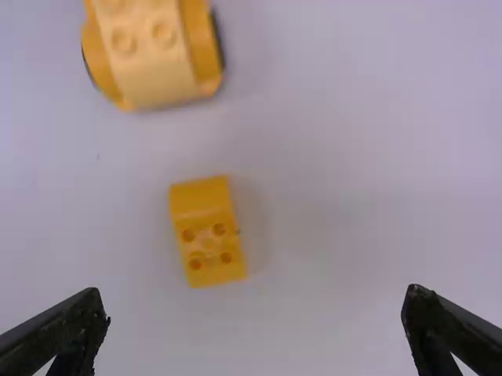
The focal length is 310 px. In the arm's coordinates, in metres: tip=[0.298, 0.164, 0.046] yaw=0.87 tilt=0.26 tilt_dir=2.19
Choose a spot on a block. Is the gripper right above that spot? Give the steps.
Block: at (209, 230)
Going straight down, the gripper lands at: (244, 223)
Offset right in the image ≈ -0.018 m
Offset up in the image ≈ 0.003 m
Image right, in the arm's axes = (cos(yaw), sin(yaw)) = (cos(0.87), sin(0.87)) = (0.645, 0.764)
Image up, in the arm's axes = (-sin(yaw), cos(yaw)) = (-0.764, 0.645)
Move = offset right × image right + offset up × image up = -0.018 × (0.645, 0.764) + 0.003 × (-0.764, 0.645) = (-0.014, -0.012) m
Target = tip + move = (0.298, 0.164) + (-0.014, -0.012) = (0.284, 0.152) m
Length of the move = √((-0.014)² + (-0.012)²) = 0.018 m
Lined up (within 0.02 m)? 0.018 < 0.02, so yes
